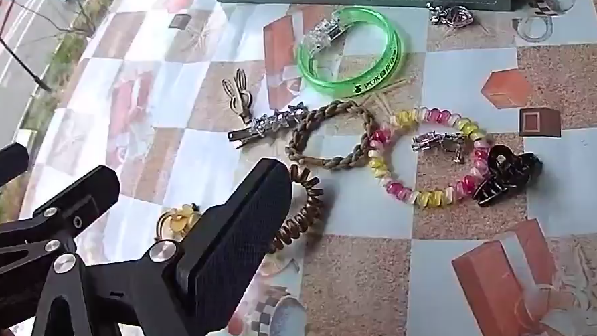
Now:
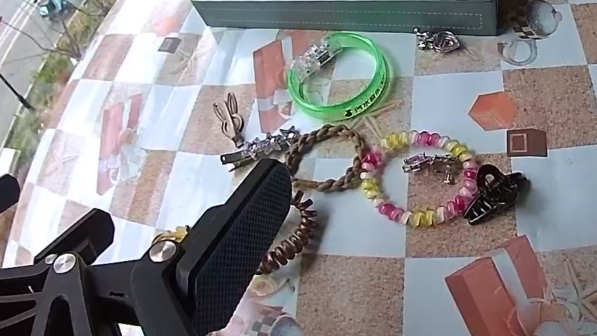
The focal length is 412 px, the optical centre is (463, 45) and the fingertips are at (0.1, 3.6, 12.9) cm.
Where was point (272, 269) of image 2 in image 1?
[276, 248]
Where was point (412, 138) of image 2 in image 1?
[422, 115]
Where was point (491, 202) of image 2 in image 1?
[501, 184]
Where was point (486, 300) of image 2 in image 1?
[493, 285]
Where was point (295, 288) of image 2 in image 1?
[299, 269]
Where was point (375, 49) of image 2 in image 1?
[387, 24]
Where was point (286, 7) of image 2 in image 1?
out of view
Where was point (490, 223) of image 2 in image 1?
[500, 206]
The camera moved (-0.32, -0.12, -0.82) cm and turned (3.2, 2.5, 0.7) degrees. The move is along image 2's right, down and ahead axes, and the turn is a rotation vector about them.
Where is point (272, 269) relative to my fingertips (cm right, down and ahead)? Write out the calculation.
Same point in image 1: (276, 248)
Lens distortion: too large to triangulate
Depth ≈ 19.8 cm
Right of the camera ≈ -11.3 cm
Down from the camera ≈ 13.2 cm
From the fingertips = (right, down, depth) - fingertips = (-11.3, 13.2, 19.8) - (0.1, 3.6, 12.9) = (-11.4, 9.6, 6.9) cm
Between the fingers? no
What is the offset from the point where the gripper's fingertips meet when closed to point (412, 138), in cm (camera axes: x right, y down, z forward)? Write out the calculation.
Same point in image 1: (422, 115)
Lens distortion: small
Without the rotation = (422, 115) rotated by (-3.2, -2.5, -0.7) degrees = (404, 140)
Disparity in x = 404 - 412 = -8 px, too small to triangulate
Depth ≈ 25.4 cm
Right of the camera = (x - centre x) · depth / focal length = (412 - 463) · 25.4 / 412 = -3.1 cm
Down from the camera = (y - centre y) · depth / focal length = (138 - 45) · 25.4 / 412 = 5.7 cm
From the fingertips = (right, down, depth) - fingertips = (-3.1, 5.7, 25.4) - (0.1, 3.6, 12.9) = (-3.2, 2.1, 12.5) cm
Between the fingers? no
